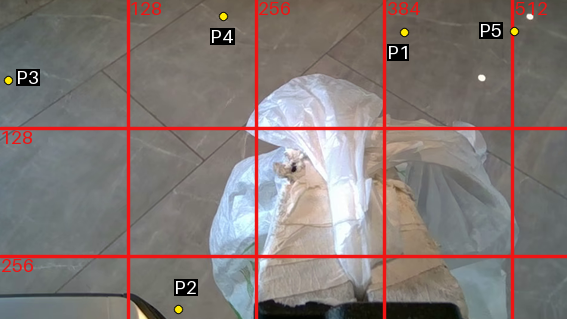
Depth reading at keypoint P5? about 99 centimeters
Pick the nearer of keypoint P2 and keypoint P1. keypoint P2
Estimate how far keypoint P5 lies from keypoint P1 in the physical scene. about 29 centimeters
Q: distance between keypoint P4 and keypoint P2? about 78 centimeters
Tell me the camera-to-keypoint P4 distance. about 110 centimeters
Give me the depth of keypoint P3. about 103 centimeters
